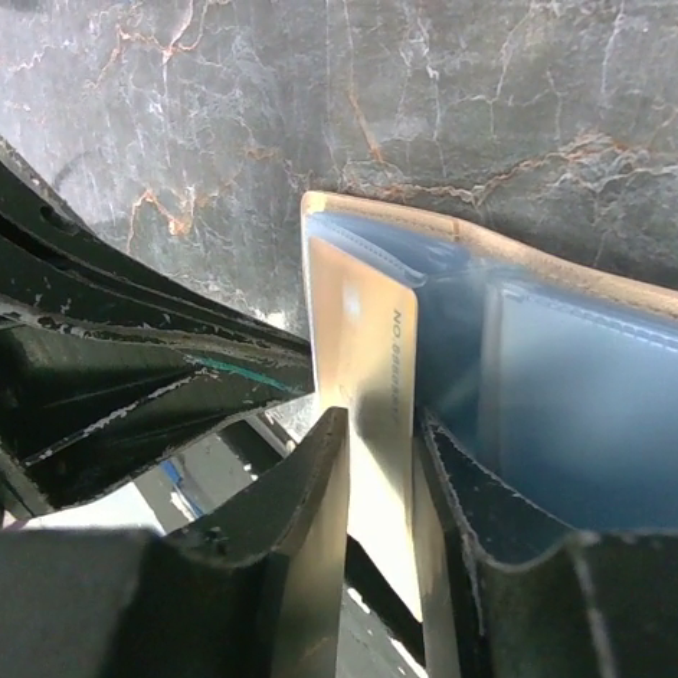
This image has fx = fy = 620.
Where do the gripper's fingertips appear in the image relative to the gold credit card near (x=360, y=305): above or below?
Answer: below
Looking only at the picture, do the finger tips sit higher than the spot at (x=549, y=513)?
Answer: yes
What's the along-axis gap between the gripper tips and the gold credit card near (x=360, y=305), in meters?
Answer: 0.014
